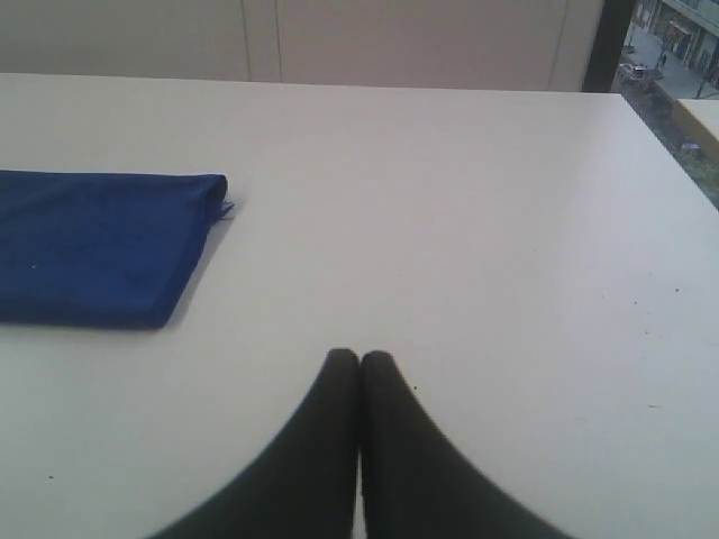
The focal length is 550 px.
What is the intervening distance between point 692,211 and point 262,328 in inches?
14.60

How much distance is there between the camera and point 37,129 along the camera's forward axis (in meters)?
0.59

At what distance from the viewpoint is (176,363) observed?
33.1 centimetres

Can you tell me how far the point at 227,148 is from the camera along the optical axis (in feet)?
1.84

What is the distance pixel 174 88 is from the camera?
695 millimetres

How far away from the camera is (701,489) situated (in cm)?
26.8

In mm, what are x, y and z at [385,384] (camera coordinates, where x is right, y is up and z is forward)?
(5, -25, 101)

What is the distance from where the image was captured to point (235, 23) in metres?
0.90

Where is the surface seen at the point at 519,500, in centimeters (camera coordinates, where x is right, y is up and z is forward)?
(7.6, -12.0, 26.3)

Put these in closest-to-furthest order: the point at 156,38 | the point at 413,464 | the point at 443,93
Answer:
the point at 413,464, the point at 443,93, the point at 156,38

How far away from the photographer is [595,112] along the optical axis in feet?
2.10

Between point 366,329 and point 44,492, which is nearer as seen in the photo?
point 44,492

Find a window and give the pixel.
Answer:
(663, 46)

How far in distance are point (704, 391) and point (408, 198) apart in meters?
0.26

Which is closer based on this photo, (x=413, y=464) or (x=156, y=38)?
(x=413, y=464)

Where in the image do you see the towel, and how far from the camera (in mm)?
(96,248), 402 mm

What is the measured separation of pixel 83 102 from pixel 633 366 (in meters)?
0.63

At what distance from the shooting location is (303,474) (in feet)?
0.24

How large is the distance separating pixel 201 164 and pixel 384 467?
493 millimetres
